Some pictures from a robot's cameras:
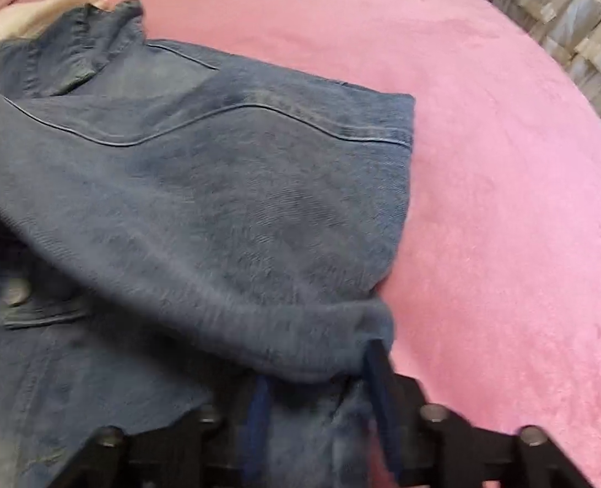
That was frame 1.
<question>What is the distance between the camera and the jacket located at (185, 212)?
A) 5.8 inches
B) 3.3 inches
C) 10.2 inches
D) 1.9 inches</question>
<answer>A</answer>
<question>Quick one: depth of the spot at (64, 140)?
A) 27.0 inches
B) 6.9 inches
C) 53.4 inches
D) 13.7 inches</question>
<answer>B</answer>
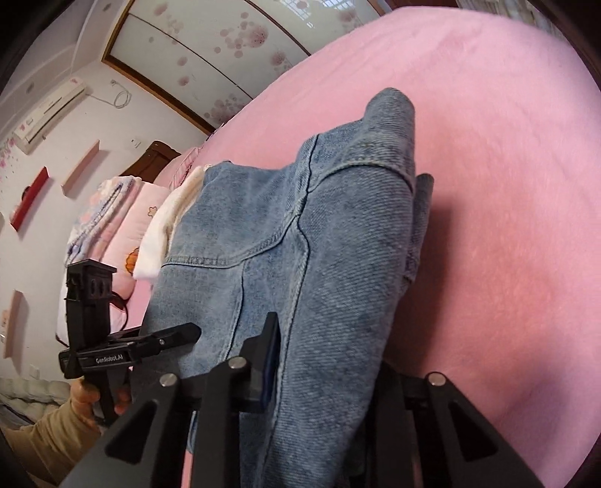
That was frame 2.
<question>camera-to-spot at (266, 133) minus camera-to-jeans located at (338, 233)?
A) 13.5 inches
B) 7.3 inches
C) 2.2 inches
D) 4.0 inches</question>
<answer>A</answer>
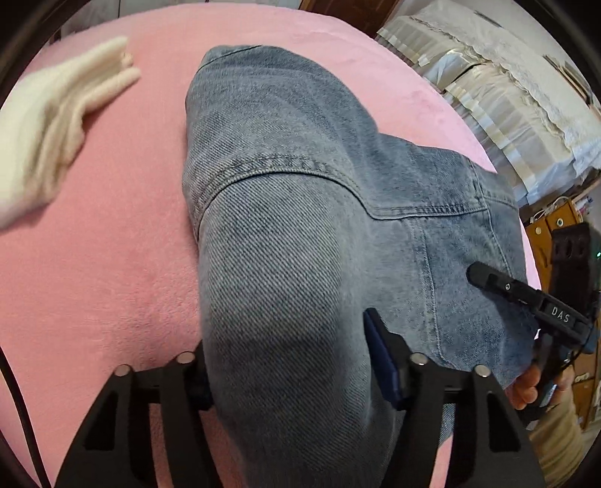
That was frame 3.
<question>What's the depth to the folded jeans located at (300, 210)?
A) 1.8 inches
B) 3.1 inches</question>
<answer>B</answer>
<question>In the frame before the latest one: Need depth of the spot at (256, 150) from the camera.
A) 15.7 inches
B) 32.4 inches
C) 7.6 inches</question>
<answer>A</answer>
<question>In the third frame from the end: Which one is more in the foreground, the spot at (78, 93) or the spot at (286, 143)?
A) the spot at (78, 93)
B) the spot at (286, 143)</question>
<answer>B</answer>
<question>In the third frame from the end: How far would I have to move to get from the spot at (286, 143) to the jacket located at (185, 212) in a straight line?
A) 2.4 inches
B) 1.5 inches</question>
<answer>A</answer>
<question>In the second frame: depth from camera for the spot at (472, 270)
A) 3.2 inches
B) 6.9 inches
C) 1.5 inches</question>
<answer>A</answer>
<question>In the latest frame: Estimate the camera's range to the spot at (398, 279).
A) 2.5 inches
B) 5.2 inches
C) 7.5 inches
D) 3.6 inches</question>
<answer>B</answer>
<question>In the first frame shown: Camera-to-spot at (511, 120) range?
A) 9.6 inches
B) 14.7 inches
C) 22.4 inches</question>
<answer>A</answer>
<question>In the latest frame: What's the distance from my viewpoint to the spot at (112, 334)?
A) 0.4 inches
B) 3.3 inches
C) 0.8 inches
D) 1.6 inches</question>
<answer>B</answer>
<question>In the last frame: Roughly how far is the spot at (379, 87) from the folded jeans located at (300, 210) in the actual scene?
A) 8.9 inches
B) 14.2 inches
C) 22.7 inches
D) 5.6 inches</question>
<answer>B</answer>
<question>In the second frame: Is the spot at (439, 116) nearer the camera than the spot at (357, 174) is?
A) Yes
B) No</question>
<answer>B</answer>
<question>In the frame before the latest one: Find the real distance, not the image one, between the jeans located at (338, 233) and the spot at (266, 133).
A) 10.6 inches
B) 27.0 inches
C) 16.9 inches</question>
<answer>C</answer>
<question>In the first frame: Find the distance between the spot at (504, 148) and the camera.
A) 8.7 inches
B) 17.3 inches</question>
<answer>A</answer>
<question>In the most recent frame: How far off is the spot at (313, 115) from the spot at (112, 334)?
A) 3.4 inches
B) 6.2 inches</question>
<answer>B</answer>
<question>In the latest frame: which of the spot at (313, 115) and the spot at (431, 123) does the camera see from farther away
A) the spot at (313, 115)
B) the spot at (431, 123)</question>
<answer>B</answer>
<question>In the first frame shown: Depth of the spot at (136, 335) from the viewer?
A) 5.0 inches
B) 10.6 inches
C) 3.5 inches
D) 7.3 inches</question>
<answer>A</answer>
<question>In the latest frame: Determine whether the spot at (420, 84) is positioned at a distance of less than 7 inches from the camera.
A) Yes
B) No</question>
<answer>B</answer>
